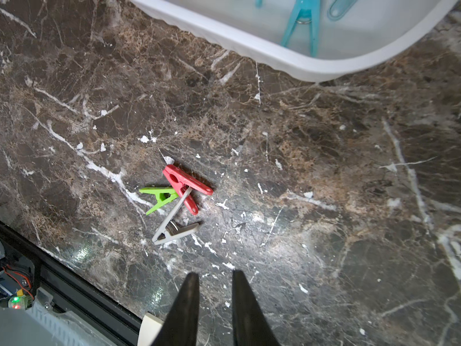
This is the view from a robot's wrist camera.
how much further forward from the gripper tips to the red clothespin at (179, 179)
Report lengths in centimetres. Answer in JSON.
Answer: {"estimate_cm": 11.1}
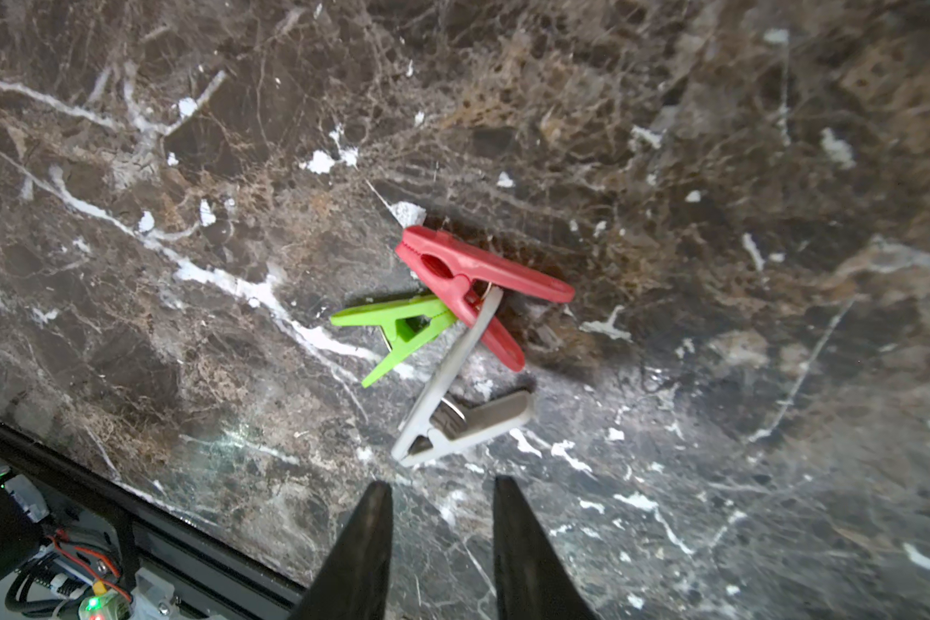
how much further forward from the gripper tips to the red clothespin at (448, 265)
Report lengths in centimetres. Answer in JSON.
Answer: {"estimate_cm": 4.4}
